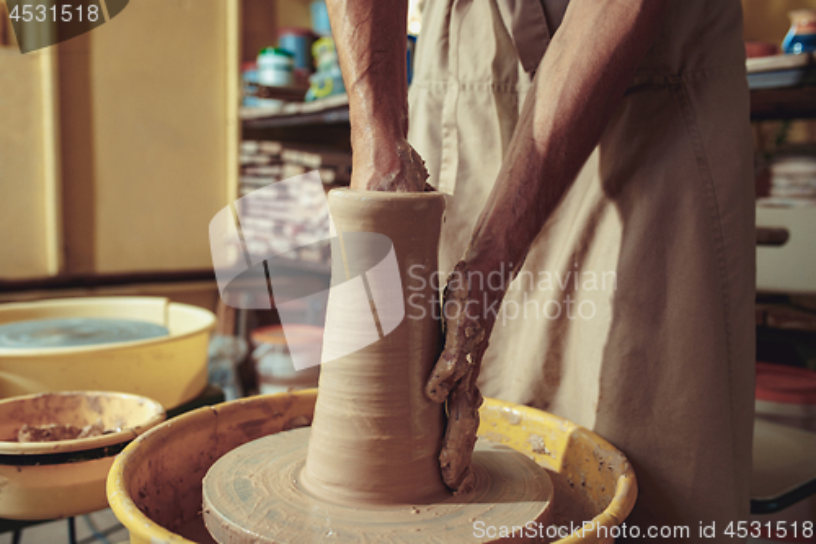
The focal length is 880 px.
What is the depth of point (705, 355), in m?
0.876
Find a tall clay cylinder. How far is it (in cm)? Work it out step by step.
Location: (381, 353)
Opposite edges: (371, 500), (387, 193)
Span in the image = sqrt((387 - 371)^2 + (500 - 193)^2) = 307 px
Real span: about 26.9 cm
Depth = focal length * real span / span in the image = 880 * 26.9 / 307 = 77.1 cm
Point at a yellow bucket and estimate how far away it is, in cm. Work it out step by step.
Location: (235, 423)
Opposite edges: (113, 468), (627, 463)
Span in the image = sqrt((627 - 113)^2 + (468 - 463)^2) = 514 px
Real span: about 51.8 cm
Depth = focal length * real span / span in the image = 880 * 51.8 / 514 = 88.7 cm
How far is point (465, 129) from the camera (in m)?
1.108
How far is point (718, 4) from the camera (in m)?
0.912
